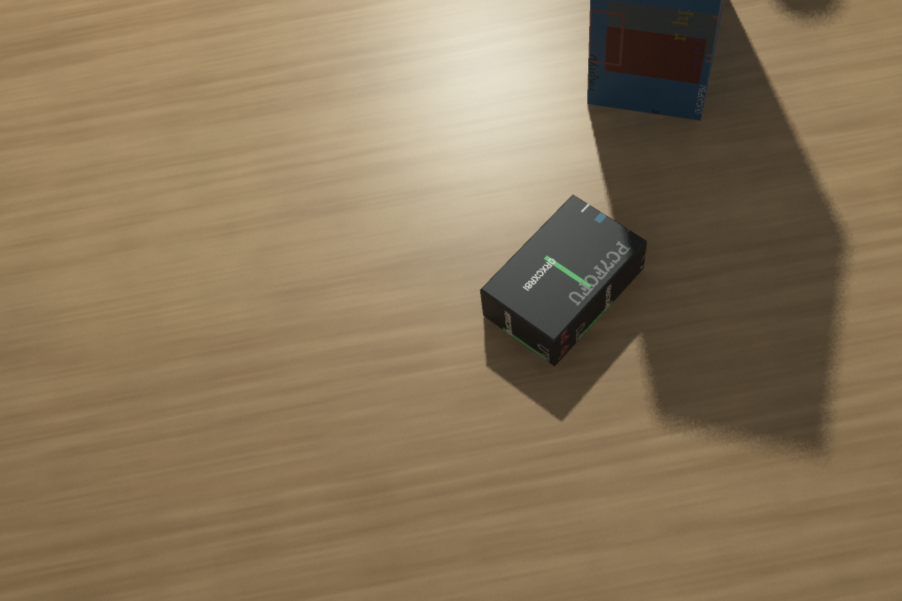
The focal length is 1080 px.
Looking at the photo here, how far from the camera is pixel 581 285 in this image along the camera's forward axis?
1.687 ft

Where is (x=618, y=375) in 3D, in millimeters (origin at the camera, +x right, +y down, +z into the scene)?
(81, 36, 518)

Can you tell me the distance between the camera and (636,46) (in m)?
0.56

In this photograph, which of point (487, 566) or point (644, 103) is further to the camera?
point (644, 103)

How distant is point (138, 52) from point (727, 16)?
0.35 meters

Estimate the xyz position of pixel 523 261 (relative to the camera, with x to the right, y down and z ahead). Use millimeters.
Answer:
(35, -19, 524)

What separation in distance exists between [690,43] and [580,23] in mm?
109

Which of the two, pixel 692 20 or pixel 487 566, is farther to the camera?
pixel 692 20

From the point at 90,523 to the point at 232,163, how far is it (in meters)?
0.21

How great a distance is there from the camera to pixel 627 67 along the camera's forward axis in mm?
571

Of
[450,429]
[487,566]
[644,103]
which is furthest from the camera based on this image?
[644,103]

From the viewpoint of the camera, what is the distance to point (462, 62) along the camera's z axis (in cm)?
63.0

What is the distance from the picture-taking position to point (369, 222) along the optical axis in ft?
1.89

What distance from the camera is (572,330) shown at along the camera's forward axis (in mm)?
512

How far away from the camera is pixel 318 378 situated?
0.53 m

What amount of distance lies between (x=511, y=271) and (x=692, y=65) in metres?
0.15

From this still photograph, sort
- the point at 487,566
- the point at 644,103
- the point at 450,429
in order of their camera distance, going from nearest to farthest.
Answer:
the point at 487,566
the point at 450,429
the point at 644,103

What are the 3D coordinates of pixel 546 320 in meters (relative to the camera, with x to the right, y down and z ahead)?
(0.045, 0.009, 0.506)

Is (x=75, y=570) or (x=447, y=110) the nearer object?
(x=75, y=570)

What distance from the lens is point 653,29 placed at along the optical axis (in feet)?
1.78

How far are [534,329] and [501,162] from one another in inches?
4.81

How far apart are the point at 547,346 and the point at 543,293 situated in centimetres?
2.6

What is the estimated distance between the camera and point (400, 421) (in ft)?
1.69
